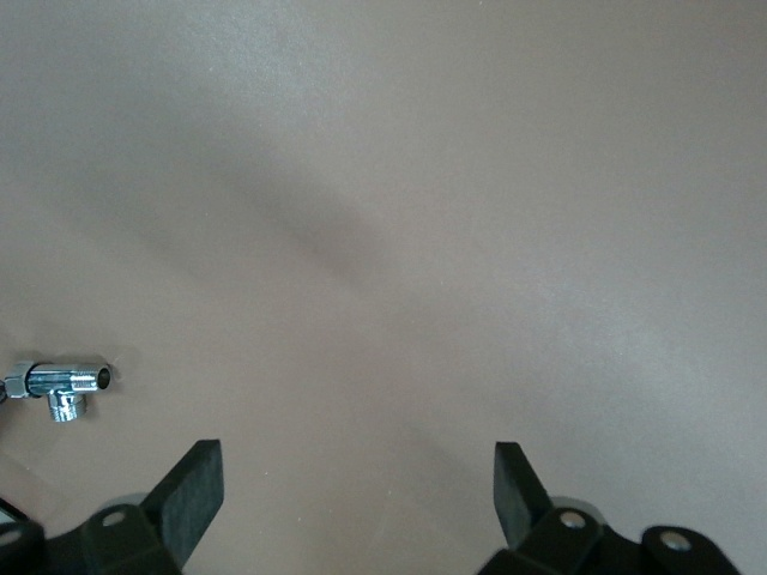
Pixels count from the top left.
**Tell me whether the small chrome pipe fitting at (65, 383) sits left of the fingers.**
yes

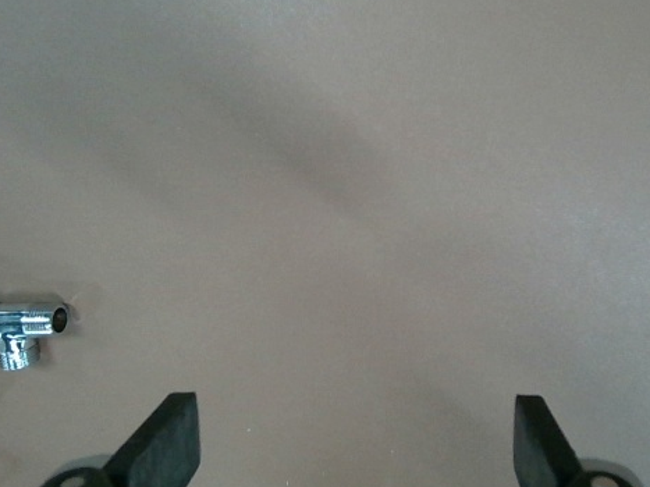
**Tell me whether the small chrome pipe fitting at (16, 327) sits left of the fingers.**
yes

